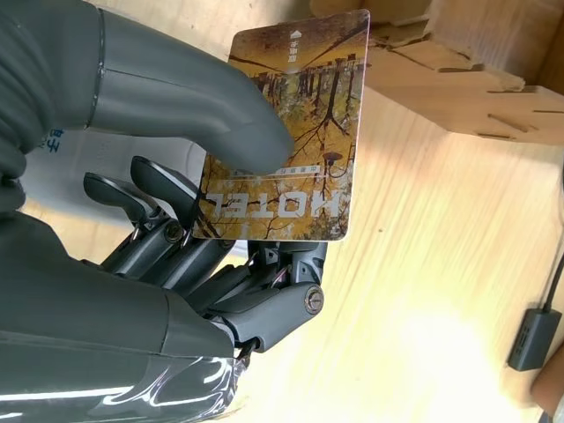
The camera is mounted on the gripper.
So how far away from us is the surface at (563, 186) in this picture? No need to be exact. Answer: 35 centimeters
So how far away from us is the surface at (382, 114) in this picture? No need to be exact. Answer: 24 centimeters
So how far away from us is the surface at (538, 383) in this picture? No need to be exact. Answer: 44 centimeters
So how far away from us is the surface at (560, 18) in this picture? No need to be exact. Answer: 19 centimeters
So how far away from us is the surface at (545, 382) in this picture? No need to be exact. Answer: 43 centimeters
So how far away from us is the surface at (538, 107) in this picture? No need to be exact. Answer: 16 centimeters
